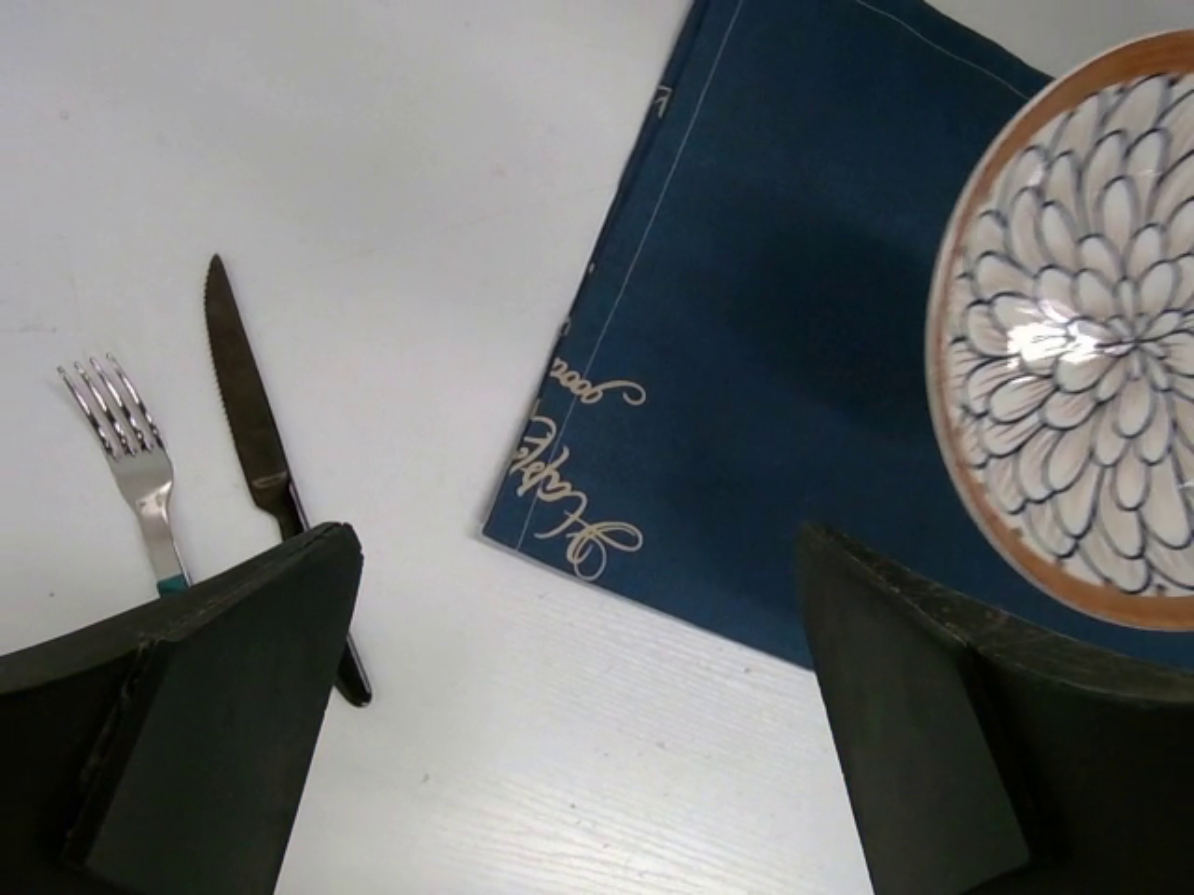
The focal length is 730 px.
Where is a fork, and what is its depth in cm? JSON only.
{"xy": [131, 457], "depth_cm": 32.2}
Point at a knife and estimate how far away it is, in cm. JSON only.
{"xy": [252, 420], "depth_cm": 33.1}
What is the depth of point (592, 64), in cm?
37.2
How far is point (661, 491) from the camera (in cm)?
36.4
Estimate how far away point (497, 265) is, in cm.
35.7
